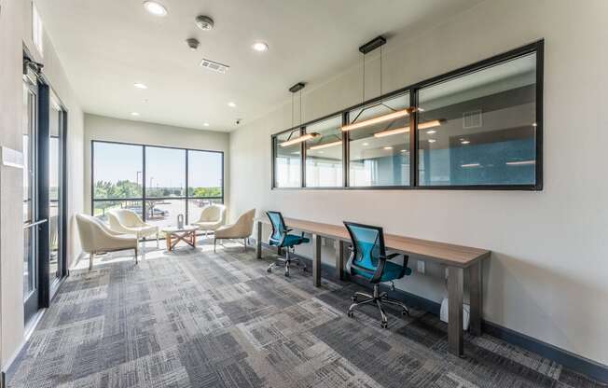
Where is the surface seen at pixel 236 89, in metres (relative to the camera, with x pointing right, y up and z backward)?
(-1.21, 1.87, -4.58)

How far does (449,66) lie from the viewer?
279 cm

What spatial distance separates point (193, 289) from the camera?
144 inches

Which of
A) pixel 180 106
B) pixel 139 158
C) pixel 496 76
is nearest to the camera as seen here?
pixel 496 76

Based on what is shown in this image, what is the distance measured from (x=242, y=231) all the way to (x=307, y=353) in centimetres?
390

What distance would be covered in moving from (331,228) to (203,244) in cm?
389

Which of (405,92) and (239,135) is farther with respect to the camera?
(239,135)

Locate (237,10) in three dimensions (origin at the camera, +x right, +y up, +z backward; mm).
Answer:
(-675, 1856, -2598)

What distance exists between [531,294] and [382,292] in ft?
5.21

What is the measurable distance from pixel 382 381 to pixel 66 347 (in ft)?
8.99

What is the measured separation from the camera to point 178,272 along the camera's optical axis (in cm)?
437

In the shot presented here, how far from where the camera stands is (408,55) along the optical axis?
10.3 ft

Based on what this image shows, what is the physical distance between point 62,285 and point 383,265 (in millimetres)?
4517

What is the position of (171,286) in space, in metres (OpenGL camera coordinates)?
(-1.95, -1.36, -3.75)

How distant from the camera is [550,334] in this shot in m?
2.15

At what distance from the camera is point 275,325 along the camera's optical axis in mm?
2686

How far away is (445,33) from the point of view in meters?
2.82

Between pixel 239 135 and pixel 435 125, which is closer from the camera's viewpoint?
pixel 435 125

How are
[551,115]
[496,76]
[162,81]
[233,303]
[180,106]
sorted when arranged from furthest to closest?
[180,106] → [162,81] → [233,303] → [496,76] → [551,115]

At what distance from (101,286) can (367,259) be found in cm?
383

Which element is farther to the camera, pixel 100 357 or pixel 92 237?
pixel 92 237

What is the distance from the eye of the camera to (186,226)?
6.55 metres

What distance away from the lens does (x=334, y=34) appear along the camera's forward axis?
301 cm
